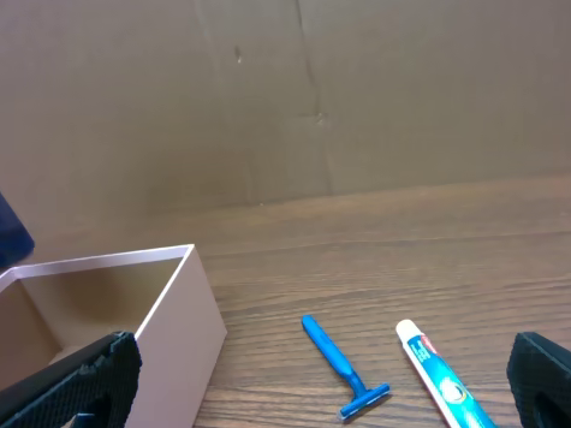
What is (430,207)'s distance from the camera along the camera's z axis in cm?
53.3

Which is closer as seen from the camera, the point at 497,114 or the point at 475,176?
the point at 497,114

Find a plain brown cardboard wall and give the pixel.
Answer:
(420, 95)

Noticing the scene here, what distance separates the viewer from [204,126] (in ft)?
2.070

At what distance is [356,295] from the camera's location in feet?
1.311

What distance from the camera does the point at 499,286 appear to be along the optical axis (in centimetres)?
36.1

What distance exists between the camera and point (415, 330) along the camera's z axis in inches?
12.20

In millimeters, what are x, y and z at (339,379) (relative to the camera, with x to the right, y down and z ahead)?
(44, 133, 312)

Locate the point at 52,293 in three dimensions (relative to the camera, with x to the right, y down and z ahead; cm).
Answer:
(-22.4, 7.7, 39.5)

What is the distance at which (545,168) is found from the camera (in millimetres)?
549

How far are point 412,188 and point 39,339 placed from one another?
0.513m

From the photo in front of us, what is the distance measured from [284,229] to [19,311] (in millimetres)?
317

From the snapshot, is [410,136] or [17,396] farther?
[410,136]

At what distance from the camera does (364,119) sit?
573 millimetres

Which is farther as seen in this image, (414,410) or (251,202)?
(251,202)

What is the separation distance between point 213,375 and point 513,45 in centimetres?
53.4

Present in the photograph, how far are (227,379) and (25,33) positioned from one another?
0.608m

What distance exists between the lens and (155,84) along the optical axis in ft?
2.020
